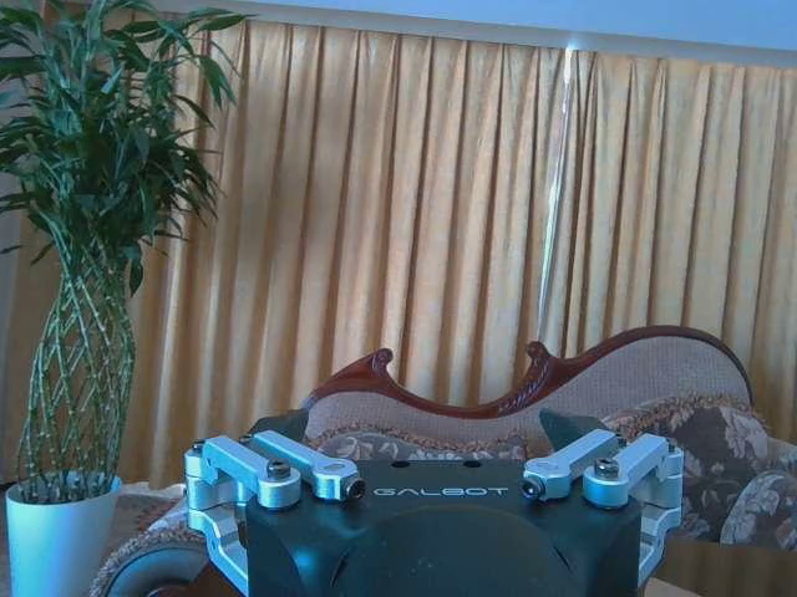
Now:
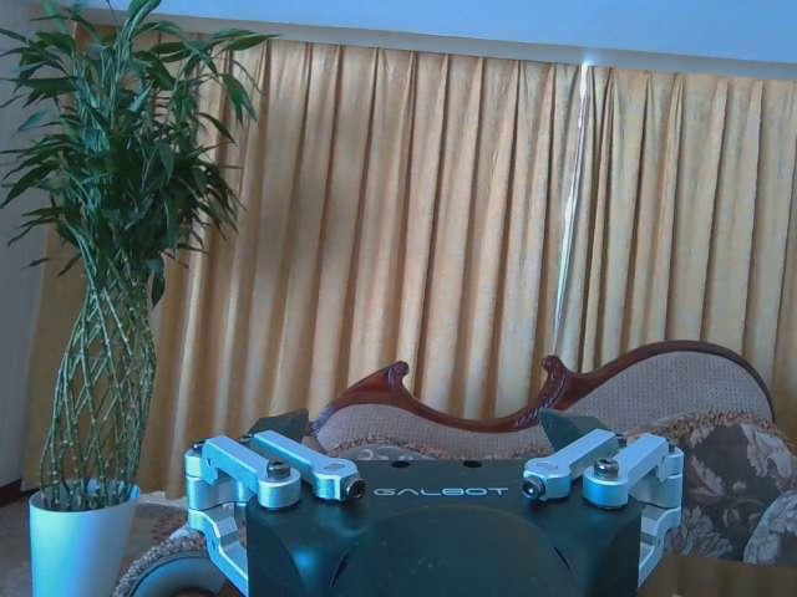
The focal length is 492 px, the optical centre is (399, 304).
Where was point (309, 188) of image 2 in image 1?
[291, 174]
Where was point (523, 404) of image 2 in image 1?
[507, 390]
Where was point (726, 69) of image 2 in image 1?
[709, 54]
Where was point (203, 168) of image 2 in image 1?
[181, 153]
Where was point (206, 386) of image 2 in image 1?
[188, 375]
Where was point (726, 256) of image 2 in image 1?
[707, 242]
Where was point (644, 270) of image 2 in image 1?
[627, 256]
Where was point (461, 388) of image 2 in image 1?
[445, 374]
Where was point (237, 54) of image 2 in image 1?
[215, 34]
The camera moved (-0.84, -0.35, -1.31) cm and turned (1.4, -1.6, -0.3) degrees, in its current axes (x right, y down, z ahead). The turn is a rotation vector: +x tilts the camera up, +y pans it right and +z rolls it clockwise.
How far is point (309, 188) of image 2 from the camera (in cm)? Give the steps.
Same point in image 1: (291, 174)
Lens distortion: small
Corrected for the turn = (291, 174) rotated by (-1.4, 1.6, 0.3) degrees = (307, 187)
Parallax in x = 307 - 309 = -2 px, too small to triangulate
Estimated depth ≈ 239.7 cm
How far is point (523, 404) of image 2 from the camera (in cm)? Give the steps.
Same point in image 1: (507, 390)
Lens distortion: small
Corrected for the turn = (507, 390) rotated by (-1.4, 1.6, 0.3) degrees = (522, 404)
Parallax in x = 522 - 523 = -1 px, too small to triangulate
Estimated depth ≈ 229.5 cm
